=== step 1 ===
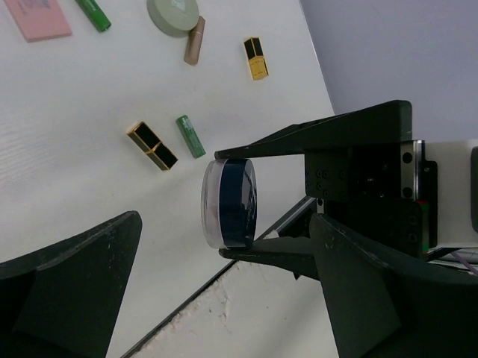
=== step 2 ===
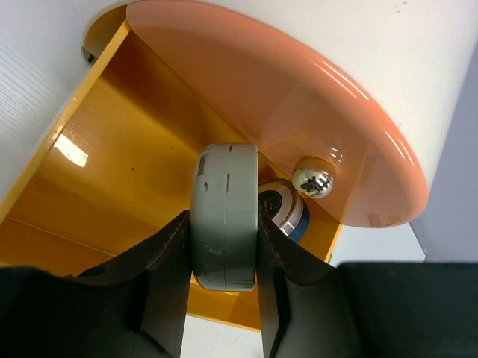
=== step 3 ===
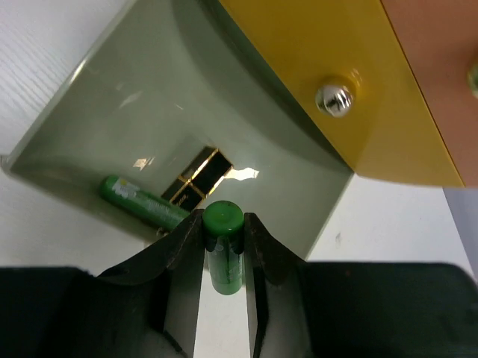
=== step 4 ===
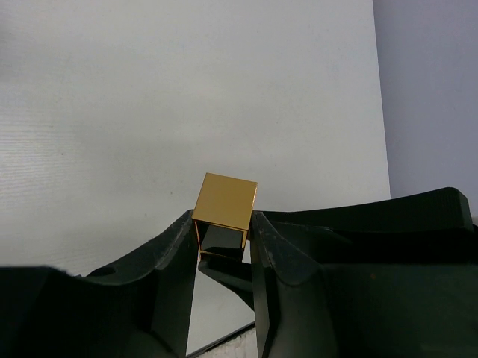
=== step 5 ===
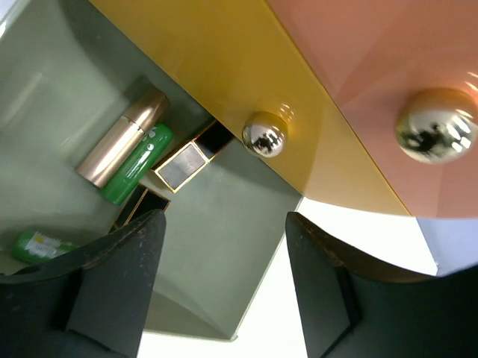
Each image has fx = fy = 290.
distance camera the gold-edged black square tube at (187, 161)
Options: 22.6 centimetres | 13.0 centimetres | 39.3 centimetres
22.6 centimetres
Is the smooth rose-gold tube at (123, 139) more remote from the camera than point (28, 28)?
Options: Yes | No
Yes
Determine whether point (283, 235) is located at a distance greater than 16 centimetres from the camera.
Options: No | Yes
Yes
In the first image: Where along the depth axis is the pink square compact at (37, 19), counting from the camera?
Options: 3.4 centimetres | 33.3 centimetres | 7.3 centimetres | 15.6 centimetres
33.3 centimetres
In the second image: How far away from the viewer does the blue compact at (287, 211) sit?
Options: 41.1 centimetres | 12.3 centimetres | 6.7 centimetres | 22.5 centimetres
22.5 centimetres
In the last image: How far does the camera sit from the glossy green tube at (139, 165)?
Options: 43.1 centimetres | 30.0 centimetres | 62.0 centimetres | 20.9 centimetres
20.9 centimetres
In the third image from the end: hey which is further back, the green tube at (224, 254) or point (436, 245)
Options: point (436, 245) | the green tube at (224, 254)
point (436, 245)
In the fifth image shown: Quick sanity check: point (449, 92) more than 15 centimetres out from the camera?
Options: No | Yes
No
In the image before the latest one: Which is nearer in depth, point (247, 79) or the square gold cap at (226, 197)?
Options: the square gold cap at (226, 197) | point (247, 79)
the square gold cap at (226, 197)
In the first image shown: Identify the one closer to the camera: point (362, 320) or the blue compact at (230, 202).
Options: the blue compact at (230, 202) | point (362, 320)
point (362, 320)
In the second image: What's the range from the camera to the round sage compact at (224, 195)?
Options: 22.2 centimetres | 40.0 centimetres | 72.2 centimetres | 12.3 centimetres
12.3 centimetres
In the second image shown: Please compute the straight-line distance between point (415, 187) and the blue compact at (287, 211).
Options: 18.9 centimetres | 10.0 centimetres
10.0 centimetres
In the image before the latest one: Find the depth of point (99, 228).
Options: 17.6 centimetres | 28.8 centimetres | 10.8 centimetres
28.8 centimetres
